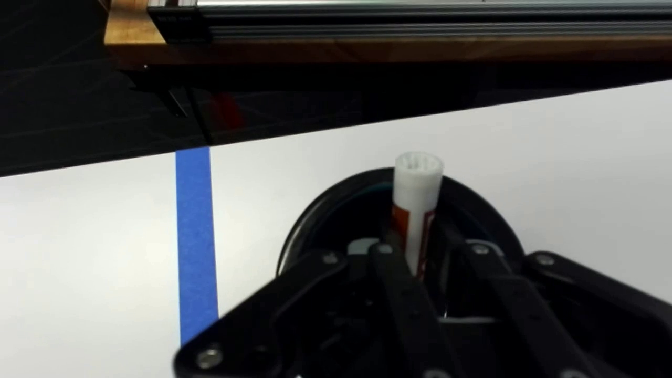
How far apart are the point at (249, 45) and the marker at (416, 212) in real space, point to point? A rough figure will do. Write numbers in words. Answer: Twenty-four centimetres.
Could you check if the point at (140, 153) is closer to the camera than 50 centimetres? Reply YES or NO. Answer: NO.
Can you tell if the point at (51, 324) is closer to the camera than the marker at (416, 212)? Reply YES or NO. Answer: NO.
How far from the camera would you say the point at (249, 45) is? A rough figure will do. Write numbers in words. Answer: Thirty-two centimetres.
How much distance separates the camera from the point at (243, 31)? A rough figure will do. Write numbers in words. Answer: Thirty-one centimetres.
Which one is closer up, the point at (273, 125) or the point at (17, 275)? Answer: The point at (17, 275).
Depth estimate for the point at (37, 358), please. A rough figure will do. Write numbers in words. Answer: Twenty-three centimetres.
